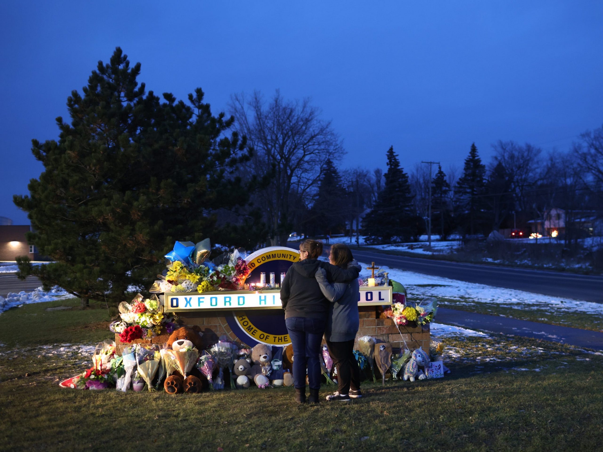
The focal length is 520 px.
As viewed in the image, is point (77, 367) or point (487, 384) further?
point (77, 367)

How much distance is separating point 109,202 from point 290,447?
780cm

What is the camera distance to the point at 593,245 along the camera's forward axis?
34.9 m

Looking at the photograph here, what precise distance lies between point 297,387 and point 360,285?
77.6 inches

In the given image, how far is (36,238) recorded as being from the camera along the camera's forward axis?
11.0 metres

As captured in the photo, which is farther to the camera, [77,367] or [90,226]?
[90,226]

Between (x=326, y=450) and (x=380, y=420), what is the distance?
0.85 meters

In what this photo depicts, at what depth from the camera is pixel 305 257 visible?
5285 millimetres

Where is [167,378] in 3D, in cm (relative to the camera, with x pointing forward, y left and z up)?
(563, 145, -165)

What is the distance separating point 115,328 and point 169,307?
0.68m

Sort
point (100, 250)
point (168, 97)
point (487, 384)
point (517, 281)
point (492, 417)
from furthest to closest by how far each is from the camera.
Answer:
point (517, 281), point (168, 97), point (100, 250), point (487, 384), point (492, 417)

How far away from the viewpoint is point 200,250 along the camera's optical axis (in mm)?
6742

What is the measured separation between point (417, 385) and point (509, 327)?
5578mm

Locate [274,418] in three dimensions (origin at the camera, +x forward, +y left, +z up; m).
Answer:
(4.59, 0.24, -1.70)

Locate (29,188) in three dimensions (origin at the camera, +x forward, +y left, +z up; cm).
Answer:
(1058, 553, 77)

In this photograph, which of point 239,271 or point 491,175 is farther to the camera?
point 491,175

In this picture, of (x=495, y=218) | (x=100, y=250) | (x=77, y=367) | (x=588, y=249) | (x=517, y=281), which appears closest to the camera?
(x=77, y=367)

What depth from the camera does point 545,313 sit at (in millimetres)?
12908

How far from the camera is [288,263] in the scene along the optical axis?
6996 mm

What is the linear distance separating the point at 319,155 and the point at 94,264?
22604 millimetres

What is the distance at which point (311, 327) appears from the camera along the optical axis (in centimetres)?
510

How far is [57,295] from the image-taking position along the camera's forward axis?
18.8m

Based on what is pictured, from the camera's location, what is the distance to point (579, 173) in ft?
137
